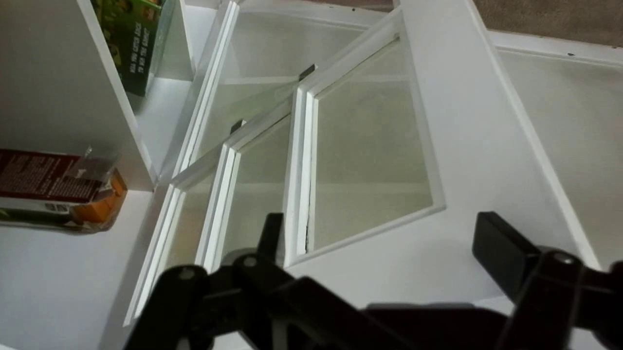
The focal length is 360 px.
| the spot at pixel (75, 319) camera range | 0.474 m |
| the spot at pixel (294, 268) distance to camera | 0.245 m |
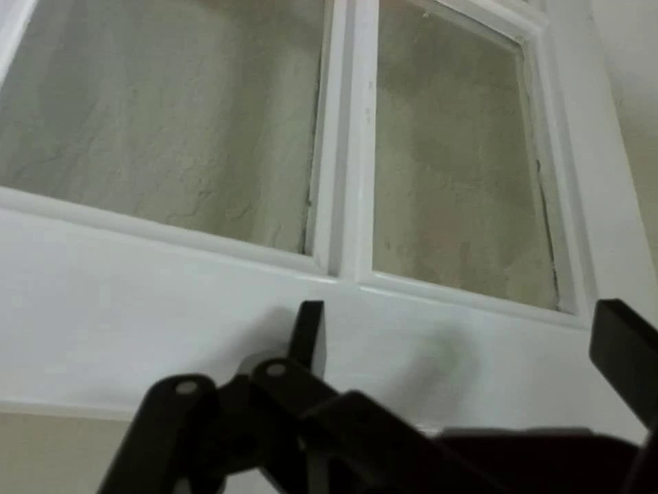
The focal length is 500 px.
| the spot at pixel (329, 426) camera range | 0.090 m |
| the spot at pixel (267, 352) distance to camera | 0.171 m |
